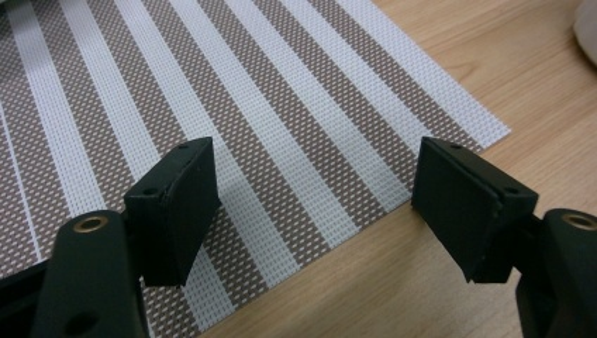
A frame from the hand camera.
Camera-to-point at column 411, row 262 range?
3.9in.

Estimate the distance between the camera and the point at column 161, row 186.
2.7in.

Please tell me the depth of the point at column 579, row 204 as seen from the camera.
4.3in.

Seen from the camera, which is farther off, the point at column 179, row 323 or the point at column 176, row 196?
The point at column 179, row 323.

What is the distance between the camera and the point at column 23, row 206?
4.2in.

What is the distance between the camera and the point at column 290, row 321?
3.6in.

